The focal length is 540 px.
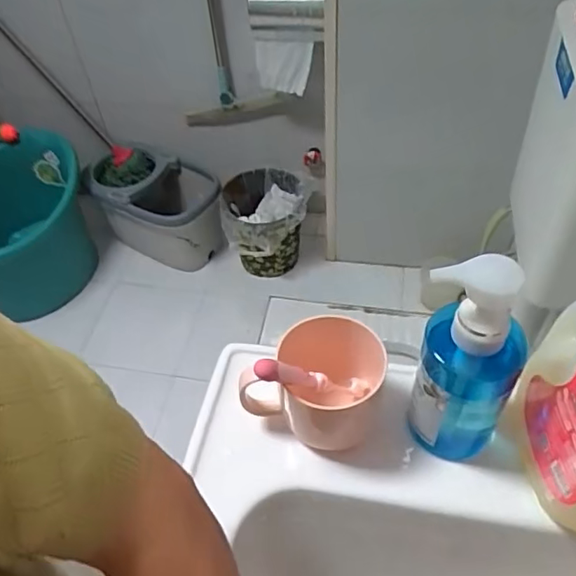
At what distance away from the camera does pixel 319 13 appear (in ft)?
4.373

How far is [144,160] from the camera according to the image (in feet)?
6.452

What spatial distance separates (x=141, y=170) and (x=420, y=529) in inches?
66.66

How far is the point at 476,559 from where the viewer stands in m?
0.431

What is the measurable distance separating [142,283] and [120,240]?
0.179m

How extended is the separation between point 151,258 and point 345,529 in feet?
5.402

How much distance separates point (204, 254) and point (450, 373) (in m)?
1.527

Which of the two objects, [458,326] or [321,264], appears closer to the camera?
[458,326]

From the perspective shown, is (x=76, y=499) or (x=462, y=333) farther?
(x=462, y=333)

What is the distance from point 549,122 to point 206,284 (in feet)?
4.475

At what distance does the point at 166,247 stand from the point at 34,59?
2.460ft

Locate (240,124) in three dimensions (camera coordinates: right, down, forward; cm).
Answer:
(-16.5, -57.2, 187.2)

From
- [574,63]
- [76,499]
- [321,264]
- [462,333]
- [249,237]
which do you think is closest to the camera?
[76,499]

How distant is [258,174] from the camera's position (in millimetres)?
1830

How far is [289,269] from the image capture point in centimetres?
185.9

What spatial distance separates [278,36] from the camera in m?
1.486

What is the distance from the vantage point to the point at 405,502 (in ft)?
1.395

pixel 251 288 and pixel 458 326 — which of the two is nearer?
pixel 458 326

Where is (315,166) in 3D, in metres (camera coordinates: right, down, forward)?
(0.095, -0.415, 1.830)

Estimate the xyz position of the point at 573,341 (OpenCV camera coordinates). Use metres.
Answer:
(0.209, 0.039, 0.393)

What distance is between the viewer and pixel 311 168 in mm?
1854

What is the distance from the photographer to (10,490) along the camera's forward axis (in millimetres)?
209

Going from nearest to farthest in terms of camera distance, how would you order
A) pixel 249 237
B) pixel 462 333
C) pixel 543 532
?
pixel 462 333 < pixel 543 532 < pixel 249 237
